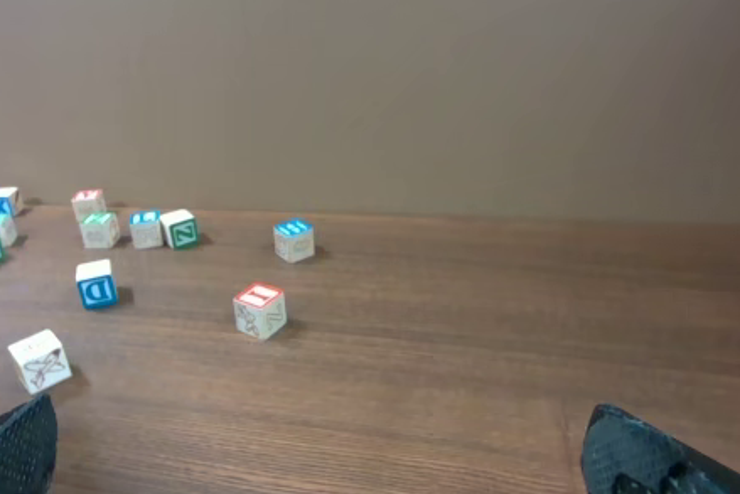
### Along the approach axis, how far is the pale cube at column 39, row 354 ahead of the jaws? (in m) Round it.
0.23 meters

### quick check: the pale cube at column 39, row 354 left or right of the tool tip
left

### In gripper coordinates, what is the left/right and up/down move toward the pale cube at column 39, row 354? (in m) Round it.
left: 0.20 meters and down: 0.16 meters

